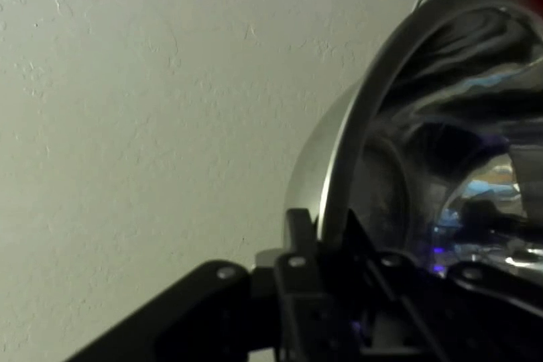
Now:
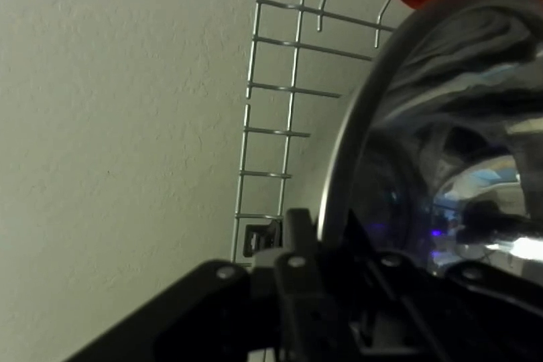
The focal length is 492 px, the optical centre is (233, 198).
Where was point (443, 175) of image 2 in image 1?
moved
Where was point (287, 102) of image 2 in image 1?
hidden
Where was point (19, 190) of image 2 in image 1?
[160, 255]
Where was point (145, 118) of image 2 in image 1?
[280, 185]
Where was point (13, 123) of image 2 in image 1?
[158, 190]
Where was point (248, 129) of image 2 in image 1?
hidden
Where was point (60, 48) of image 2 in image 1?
[201, 121]
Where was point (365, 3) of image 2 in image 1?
hidden
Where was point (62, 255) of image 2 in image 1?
hidden
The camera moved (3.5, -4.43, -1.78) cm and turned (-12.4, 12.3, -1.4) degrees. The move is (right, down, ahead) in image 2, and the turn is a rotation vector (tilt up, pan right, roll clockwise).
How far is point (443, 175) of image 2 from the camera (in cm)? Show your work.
In image 1: it moved, so can't triangulate
Depth ≈ 23.1 cm
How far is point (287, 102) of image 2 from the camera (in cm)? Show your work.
In image 1: hidden, so can't triangulate
Depth ≈ 58.2 cm
